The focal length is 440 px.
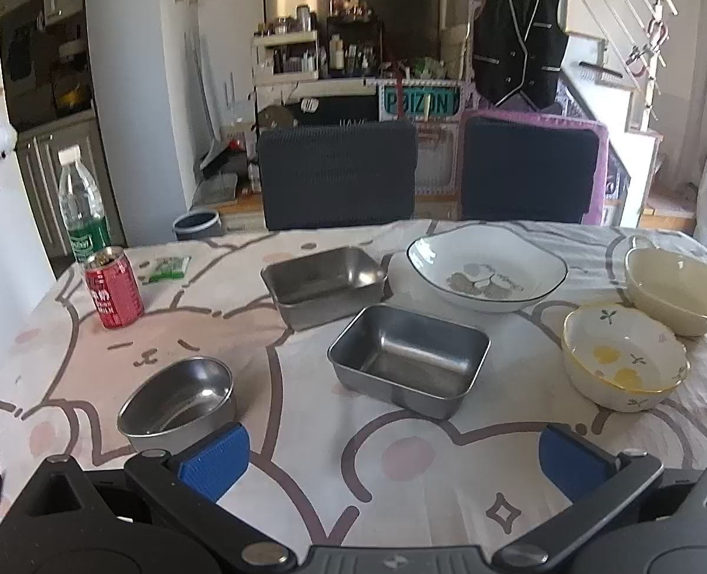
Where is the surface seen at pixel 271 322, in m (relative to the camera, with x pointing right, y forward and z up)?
(-0.100, 0.530, -0.042)

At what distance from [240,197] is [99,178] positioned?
2.747 feet

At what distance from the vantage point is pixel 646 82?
1814 millimetres

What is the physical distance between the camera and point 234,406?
0.390 meters

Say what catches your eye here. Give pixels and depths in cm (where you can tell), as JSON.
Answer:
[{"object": "red can", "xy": [113, 289], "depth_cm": 50.7}, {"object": "round steel bowl", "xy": [178, 403], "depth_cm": 40.4}, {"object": "green packet", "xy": [166, 268], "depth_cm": 66.2}, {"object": "patterned tablecloth", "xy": [301, 459], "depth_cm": 35.8}, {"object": "water bottle", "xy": [81, 206]}]

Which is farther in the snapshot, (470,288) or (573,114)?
(573,114)

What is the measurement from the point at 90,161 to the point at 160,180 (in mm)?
463

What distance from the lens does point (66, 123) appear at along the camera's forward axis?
192.8 centimetres

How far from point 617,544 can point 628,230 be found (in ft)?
2.715

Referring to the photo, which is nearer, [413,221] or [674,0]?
[413,221]

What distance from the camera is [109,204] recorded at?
2.196 metres

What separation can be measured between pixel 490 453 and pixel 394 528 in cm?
11.0

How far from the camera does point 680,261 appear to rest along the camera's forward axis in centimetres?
51.5

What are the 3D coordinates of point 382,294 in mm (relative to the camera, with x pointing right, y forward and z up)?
(37, 562, -10)

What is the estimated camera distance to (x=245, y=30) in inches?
86.68

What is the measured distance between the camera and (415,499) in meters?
0.317

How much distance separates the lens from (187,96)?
7.037 feet

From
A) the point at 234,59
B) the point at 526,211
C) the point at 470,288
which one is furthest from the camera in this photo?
the point at 234,59
